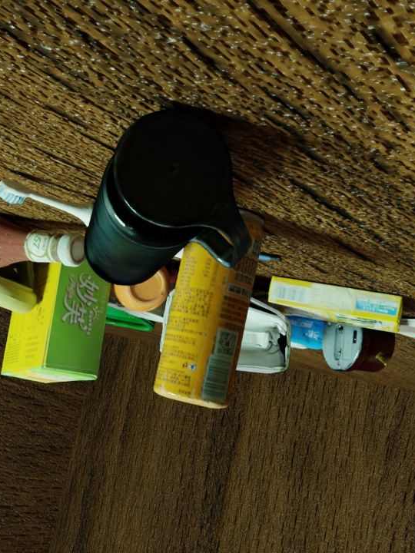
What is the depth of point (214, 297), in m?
0.503
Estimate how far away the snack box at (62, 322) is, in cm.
88.1
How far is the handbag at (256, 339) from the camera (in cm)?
85.7
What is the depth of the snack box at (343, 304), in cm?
78.3
